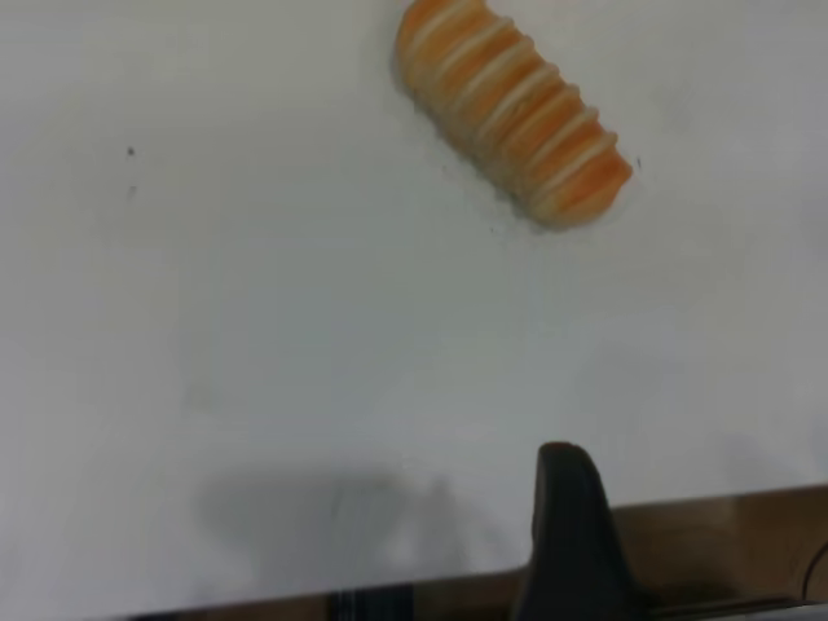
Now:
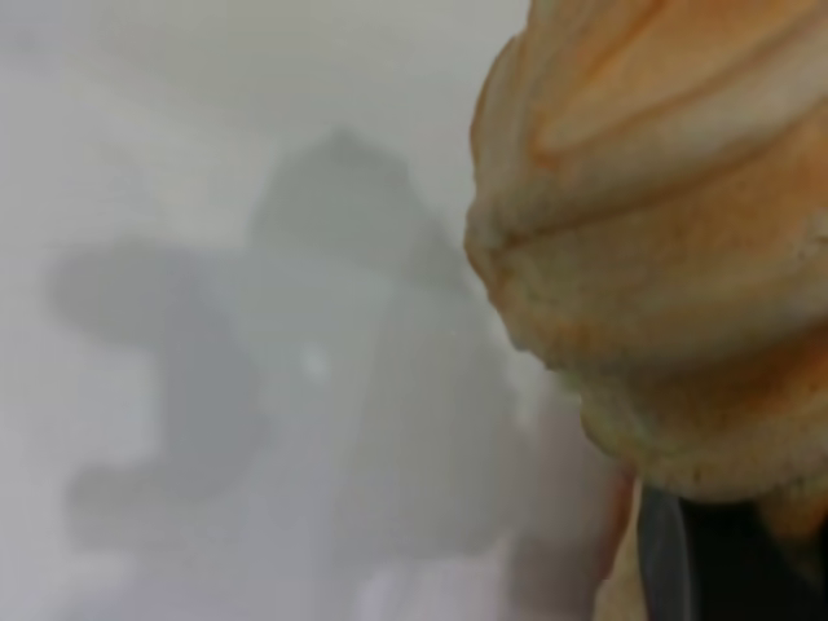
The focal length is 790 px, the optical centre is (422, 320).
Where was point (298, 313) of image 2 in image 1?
out of view
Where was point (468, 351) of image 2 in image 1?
out of view
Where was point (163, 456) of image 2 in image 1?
[396, 82]
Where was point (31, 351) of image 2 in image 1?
[308, 46]
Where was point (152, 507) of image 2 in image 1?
[400, 111]
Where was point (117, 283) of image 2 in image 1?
[338, 0]
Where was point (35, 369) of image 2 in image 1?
[314, 55]
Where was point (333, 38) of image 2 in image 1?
out of view
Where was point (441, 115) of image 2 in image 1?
out of view
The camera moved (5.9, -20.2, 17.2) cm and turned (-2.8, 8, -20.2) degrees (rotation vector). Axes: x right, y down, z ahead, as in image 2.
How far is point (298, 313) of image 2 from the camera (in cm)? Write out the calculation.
In image 1: out of view, so can't triangulate
Estimated depth: about 26.8 cm
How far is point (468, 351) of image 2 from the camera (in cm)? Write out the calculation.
In image 1: out of view, so can't triangulate
Estimated depth: about 28.4 cm
